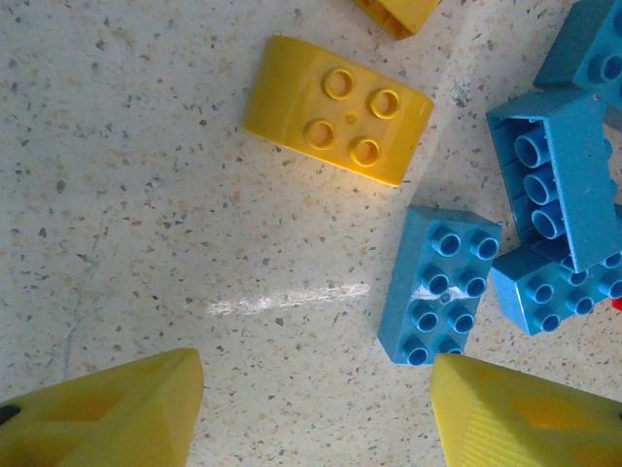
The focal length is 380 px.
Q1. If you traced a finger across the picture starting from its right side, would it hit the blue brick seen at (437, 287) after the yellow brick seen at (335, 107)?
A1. No

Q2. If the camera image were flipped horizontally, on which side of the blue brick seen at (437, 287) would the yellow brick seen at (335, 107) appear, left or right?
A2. Right

